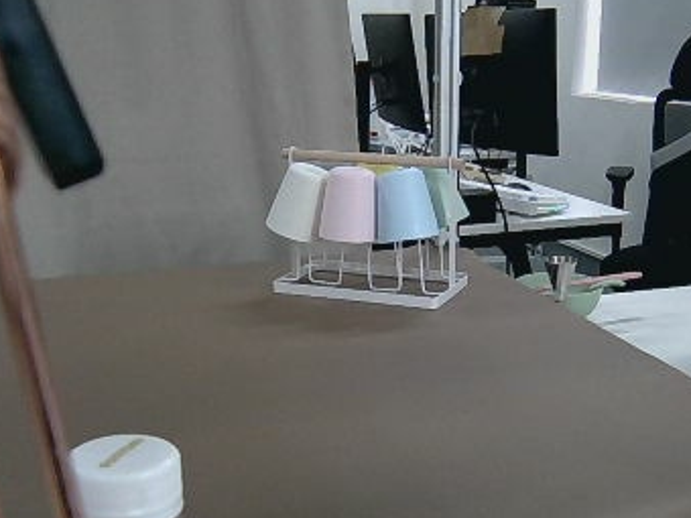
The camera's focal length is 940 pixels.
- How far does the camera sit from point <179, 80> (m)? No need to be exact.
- approximately 1.92 m
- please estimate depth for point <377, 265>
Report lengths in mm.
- approximately 1329 mm
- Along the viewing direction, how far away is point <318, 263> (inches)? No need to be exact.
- approximately 53 in
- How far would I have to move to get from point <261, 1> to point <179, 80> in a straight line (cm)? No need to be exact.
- approximately 23 cm
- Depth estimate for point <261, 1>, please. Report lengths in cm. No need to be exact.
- approximately 193 cm
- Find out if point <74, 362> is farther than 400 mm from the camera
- yep
